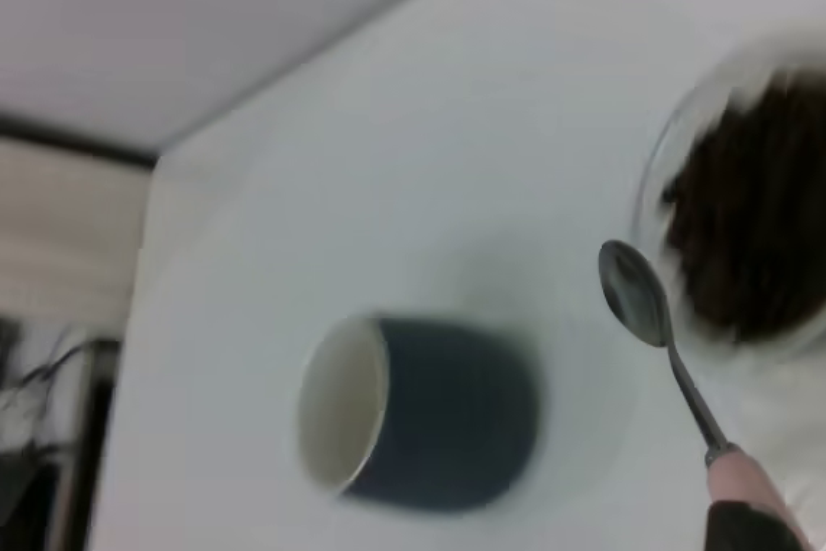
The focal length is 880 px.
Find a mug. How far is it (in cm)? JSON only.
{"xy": [420, 408], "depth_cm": 36.7}
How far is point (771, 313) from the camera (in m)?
0.25
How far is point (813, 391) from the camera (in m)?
0.31
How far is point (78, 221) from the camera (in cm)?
89.8
